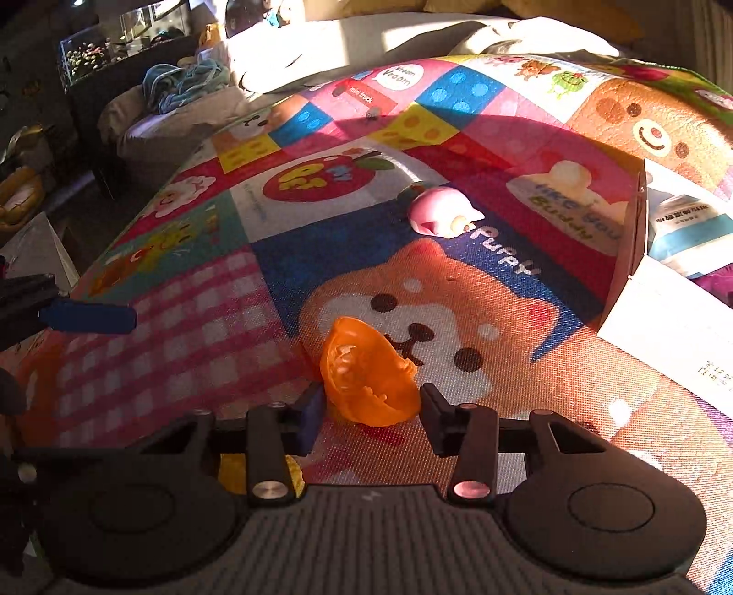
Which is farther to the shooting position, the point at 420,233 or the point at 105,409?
the point at 420,233

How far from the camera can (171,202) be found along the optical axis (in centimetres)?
43.6

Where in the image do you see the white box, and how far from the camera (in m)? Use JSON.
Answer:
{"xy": [664, 330], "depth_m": 0.143}

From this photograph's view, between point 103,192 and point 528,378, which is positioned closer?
point 528,378

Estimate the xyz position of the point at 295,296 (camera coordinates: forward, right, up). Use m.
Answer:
(0.224, -0.050, 0.008)

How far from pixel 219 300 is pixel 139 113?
198.3cm

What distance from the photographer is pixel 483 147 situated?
14.66 inches

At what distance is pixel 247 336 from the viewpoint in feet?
0.662

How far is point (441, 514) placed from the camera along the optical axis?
50mm

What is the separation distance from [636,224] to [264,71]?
1441mm

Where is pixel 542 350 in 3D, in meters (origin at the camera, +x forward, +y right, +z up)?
(0.184, 0.102, -0.025)

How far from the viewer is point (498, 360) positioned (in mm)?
183

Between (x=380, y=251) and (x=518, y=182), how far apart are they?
0.612ft

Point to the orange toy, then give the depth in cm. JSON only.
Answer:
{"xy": [366, 373], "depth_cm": 13.7}

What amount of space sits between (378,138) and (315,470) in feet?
1.348

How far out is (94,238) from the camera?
3.873ft

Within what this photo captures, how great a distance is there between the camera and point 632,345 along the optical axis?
0.545 ft

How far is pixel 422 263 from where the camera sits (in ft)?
0.791

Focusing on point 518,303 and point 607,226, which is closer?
point 518,303
